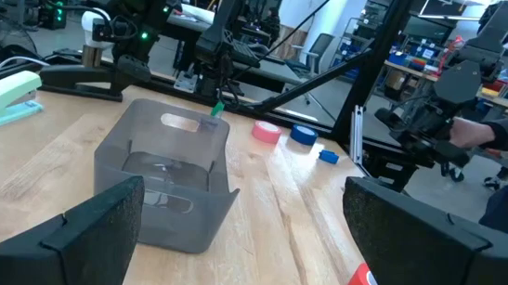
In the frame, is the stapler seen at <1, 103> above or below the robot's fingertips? above
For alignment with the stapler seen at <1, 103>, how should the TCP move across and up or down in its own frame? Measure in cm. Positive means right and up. (-29.7, -4.4)
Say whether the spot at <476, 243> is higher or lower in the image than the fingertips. lower
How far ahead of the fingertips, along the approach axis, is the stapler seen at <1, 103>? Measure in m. 0.294
